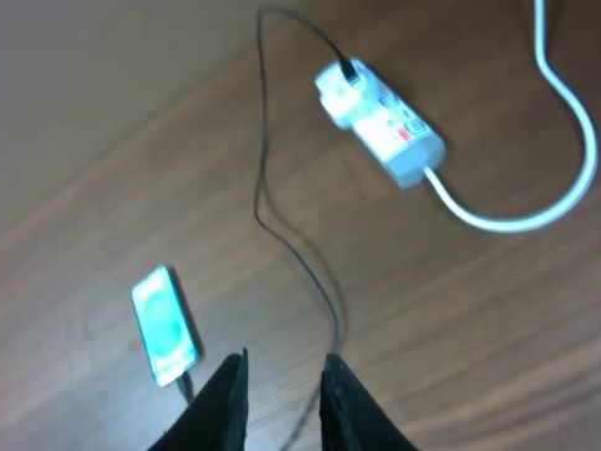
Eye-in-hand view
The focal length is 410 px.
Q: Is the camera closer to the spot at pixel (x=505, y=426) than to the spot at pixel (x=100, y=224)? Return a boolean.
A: true
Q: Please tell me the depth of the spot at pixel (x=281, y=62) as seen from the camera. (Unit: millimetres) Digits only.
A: 640
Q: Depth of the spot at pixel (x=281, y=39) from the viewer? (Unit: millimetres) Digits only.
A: 662
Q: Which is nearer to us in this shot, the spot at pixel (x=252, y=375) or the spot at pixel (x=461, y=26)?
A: spot at pixel (x=252, y=375)
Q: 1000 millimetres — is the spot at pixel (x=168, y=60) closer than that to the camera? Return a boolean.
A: true
